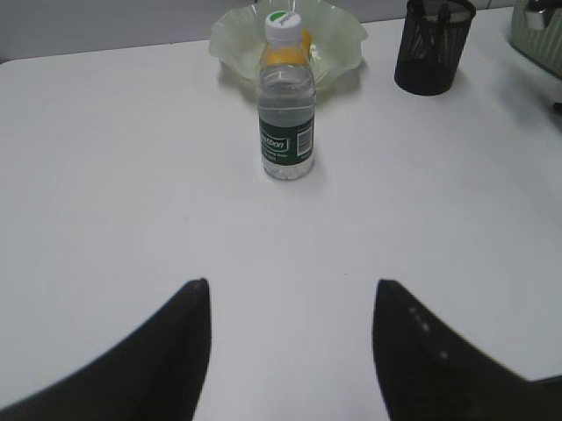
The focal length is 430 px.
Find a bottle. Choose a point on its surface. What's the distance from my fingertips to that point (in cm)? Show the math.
Where the fingertips would meet: at (289, 309), depth ≈ 12.0 cm
Bottle: at (285, 82), depth ≈ 39.5 cm
Forward = object depth − fingertip depth = 39.5 − 12.0 = 27.5 cm
Right of the fingertips ≈ 0.2 cm
Down from the fingertips ≈ -13.5 cm
Distance = √(forward² + right² + down²) = √(27.5² + 0.2² + (-13.5)²) = 30.6 cm
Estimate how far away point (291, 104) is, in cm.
40.5
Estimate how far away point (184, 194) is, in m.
0.467
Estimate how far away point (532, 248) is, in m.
0.415
